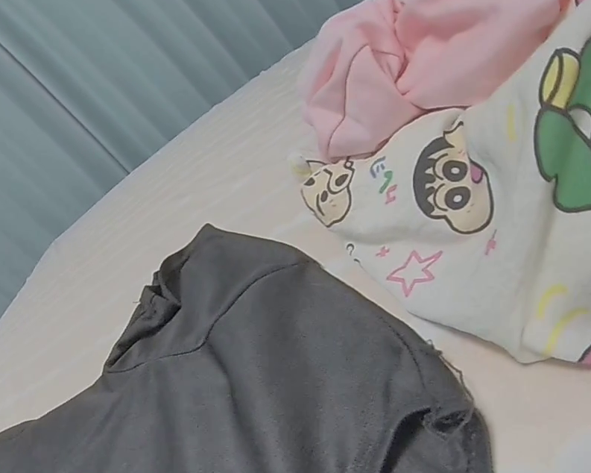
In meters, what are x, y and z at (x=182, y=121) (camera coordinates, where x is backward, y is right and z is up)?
(-1.461, -0.402, 0.449)

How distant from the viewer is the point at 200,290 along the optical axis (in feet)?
0.902

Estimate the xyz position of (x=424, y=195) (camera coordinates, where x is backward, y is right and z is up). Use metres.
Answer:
(-0.167, 0.053, 0.018)

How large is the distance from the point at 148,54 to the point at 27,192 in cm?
79.2

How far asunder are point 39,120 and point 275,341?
1.629 metres

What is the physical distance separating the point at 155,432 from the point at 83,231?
91.5cm

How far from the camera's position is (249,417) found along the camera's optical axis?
0.156 m

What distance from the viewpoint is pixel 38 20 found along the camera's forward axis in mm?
1201

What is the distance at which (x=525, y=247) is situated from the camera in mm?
119

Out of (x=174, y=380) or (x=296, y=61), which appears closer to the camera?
(x=174, y=380)

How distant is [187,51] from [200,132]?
0.615m

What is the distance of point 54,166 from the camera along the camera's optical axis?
145.5cm

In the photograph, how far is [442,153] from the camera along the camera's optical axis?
0.167 m

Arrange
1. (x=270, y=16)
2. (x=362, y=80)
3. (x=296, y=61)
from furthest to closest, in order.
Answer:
(x=270, y=16) → (x=296, y=61) → (x=362, y=80)

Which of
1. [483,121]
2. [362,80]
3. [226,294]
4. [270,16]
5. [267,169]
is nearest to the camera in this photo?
[483,121]

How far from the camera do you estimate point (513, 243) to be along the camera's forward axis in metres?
0.121

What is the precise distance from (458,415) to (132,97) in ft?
5.061

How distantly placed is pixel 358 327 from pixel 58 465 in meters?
0.229

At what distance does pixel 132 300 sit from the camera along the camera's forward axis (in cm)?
36.8

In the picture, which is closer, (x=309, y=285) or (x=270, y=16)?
(x=309, y=285)

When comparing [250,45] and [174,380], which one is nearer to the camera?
[174,380]

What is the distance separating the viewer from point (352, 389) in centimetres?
14.9

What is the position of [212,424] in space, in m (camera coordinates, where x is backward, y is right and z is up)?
(-0.167, -0.038, -0.089)
